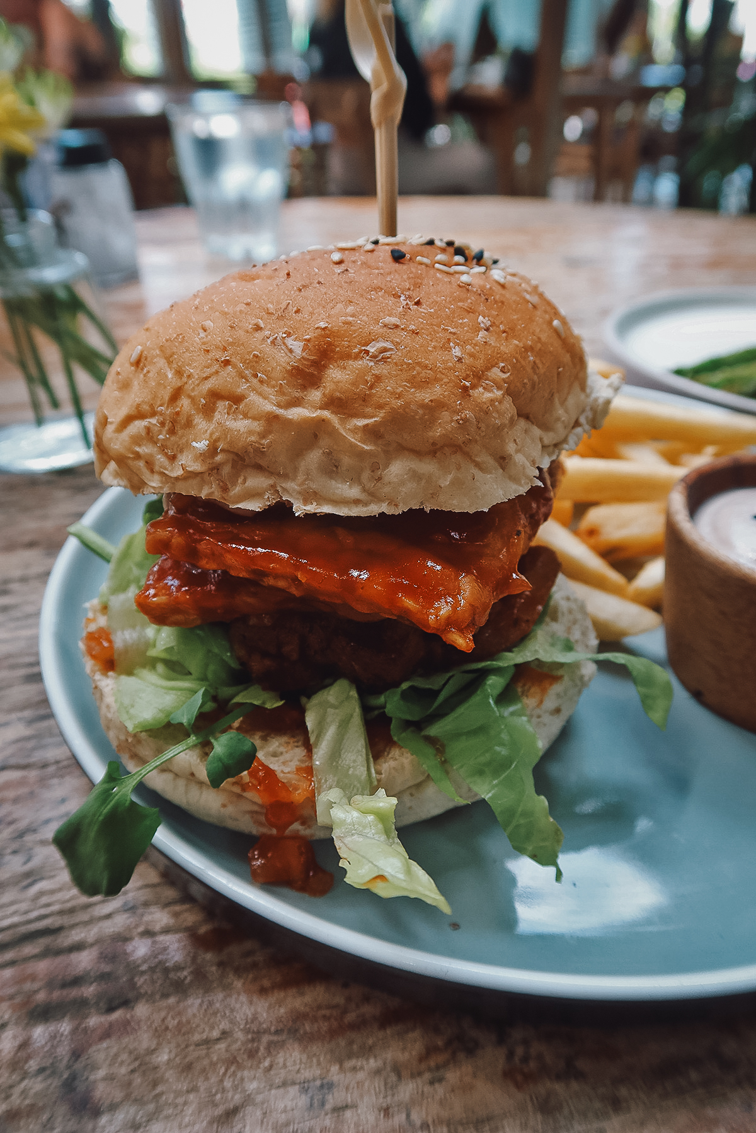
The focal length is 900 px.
the burger depth = 188 millimeters.
the bottom bun at 297,747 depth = 195 millimeters.
the sesame seed bun at 348,390 depth value = 178 millimeters.
depth reading for the fried patty at 380,640 = 199 millimeters.
depth to the watercress sprig at 136,825 = 174 millimeters.
depth at pixel 192,354 = 189 millimeters.
pixel 130,442 distance from lens = 195 millimeters.
